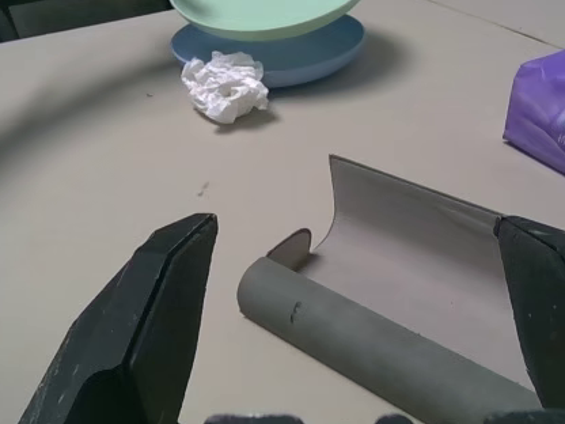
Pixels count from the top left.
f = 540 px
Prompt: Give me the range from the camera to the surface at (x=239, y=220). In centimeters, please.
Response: 32.8 centimeters

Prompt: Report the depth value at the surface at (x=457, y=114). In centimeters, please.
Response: 42.1 centimeters

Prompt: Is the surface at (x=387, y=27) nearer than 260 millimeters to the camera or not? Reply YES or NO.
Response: NO

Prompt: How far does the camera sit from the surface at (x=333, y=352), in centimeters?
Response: 23.6 centimeters

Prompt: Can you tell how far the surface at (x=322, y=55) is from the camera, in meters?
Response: 0.497 meters

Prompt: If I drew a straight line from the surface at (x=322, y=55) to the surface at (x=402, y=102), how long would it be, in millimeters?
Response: 101 millimeters

